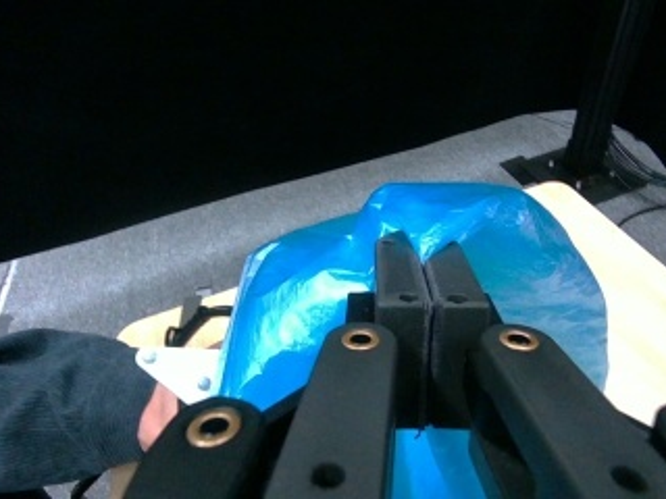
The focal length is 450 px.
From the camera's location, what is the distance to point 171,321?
51.7 centimetres

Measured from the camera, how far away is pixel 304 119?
1342mm

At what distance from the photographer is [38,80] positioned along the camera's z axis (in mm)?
1084

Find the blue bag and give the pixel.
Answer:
(510,258)

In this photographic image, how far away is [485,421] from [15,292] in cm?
179.1

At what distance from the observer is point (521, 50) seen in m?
1.371

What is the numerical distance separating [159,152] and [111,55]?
0.277 m

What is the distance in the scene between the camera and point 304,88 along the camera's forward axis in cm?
127.4

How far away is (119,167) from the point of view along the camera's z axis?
128.8 centimetres

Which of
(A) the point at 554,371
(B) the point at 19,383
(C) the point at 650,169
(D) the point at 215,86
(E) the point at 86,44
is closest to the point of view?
(A) the point at 554,371

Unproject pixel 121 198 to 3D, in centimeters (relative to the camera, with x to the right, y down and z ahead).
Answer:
(-60.9, -14.8, 135.9)

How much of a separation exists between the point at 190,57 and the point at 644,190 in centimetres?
143.3

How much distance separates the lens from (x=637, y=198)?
54.73 inches

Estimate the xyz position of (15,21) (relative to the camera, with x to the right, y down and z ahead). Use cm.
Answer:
(-66.2, -47.9, 99.8)

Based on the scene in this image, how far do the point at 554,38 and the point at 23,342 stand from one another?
1.559 m

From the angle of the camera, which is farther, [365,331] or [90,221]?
[90,221]

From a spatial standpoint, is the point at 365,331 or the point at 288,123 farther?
the point at 288,123

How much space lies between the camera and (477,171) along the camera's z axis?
1.509m
